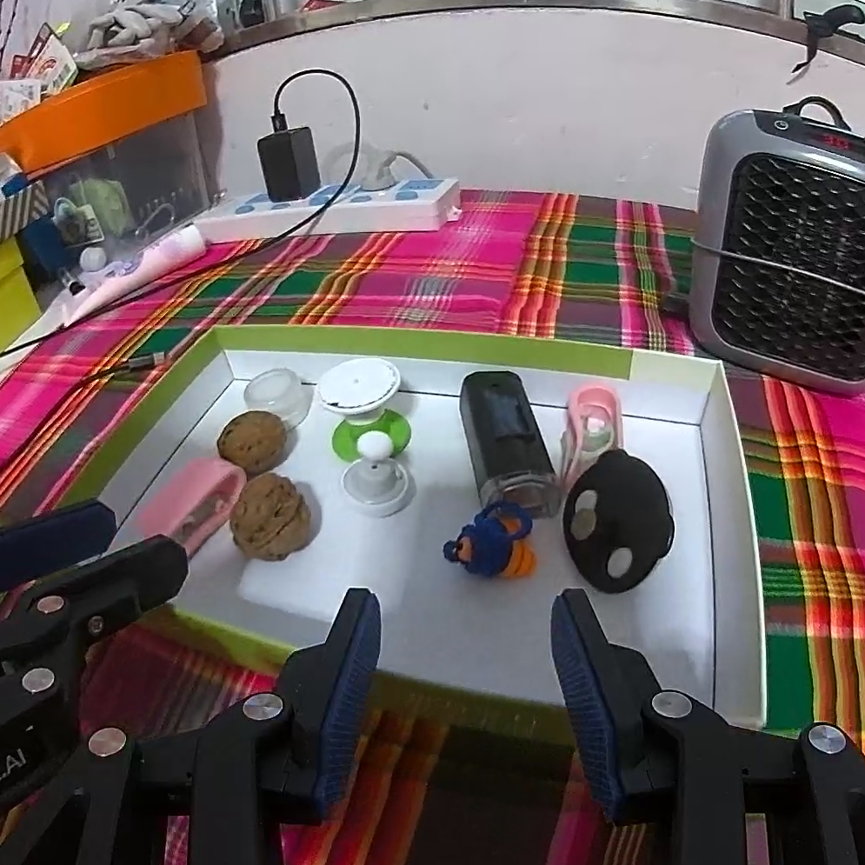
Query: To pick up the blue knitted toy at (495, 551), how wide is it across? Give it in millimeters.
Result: About 24 millimeters.
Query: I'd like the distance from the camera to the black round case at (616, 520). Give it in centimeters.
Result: The depth is 15.6 centimeters.
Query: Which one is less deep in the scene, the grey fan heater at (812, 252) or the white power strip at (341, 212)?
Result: I'd say the grey fan heater.
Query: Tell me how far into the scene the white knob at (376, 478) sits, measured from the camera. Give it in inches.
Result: 7.3 inches, roughly.
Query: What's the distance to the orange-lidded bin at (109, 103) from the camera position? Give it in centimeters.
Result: Estimated at 34.6 centimeters.
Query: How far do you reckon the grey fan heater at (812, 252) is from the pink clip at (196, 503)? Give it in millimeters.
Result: That's roughly 273 millimeters.
